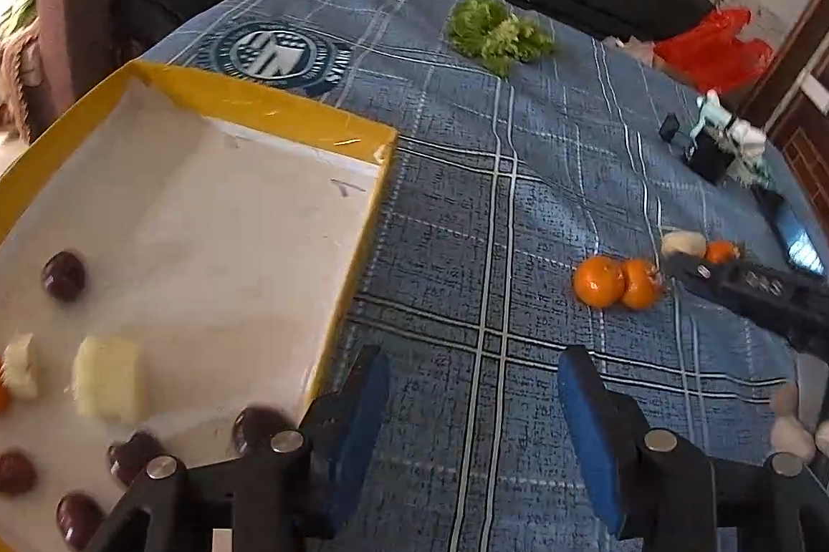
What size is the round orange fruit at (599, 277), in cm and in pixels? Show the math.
Real span ~ 3.6 cm
Opposite edges: (599, 255), (599, 308)
Apparent span = 308 - 255 = 53 px
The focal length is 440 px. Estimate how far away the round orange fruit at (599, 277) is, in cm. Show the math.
Distance from the camera = focal length * real span / apparent span = 440 * 3.6 / 53 = 29.9 cm
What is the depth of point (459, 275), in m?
0.279
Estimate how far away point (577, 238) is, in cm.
33.3
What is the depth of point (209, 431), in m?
0.162
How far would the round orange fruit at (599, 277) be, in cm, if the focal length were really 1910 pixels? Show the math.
Distance from the camera = focal length * real span / apparent span = 1910 * 3.6 / 53 = 129.7 cm
